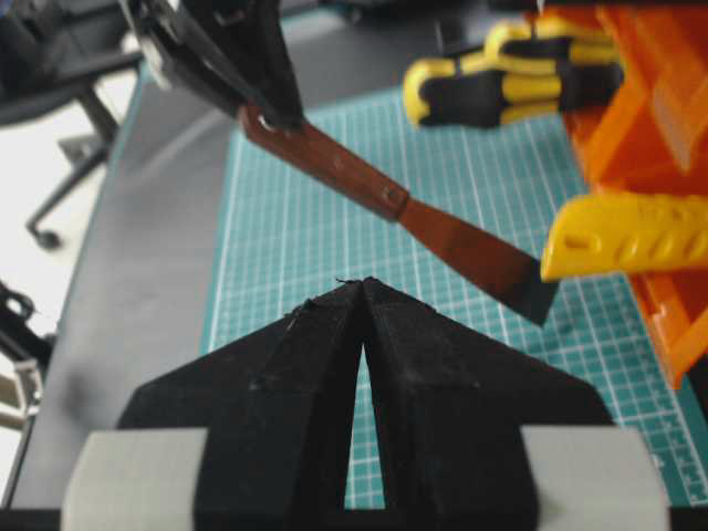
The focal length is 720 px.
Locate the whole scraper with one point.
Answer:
(376, 188)

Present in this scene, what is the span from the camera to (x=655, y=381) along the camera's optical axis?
0.379 meters

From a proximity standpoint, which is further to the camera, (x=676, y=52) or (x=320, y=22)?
(x=320, y=22)

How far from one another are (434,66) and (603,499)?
0.247 meters

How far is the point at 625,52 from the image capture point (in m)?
0.188

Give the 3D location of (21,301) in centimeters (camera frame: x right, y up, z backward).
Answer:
(-25.5, -2.0, -55.9)

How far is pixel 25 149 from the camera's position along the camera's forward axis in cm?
213.8

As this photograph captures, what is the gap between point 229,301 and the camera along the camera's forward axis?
50.7 cm

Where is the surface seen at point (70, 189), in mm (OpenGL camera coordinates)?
(-709, 219, -1825)

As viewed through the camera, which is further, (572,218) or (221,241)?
(221,241)

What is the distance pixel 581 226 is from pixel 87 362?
0.391 metres

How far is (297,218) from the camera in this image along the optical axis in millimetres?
541

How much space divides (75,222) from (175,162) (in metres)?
1.343

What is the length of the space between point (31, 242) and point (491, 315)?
167.7 centimetres

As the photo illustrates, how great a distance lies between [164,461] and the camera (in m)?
0.067

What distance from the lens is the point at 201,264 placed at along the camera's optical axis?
1.774ft

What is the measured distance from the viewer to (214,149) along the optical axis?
0.627 metres

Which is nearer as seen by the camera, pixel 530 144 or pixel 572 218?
pixel 572 218
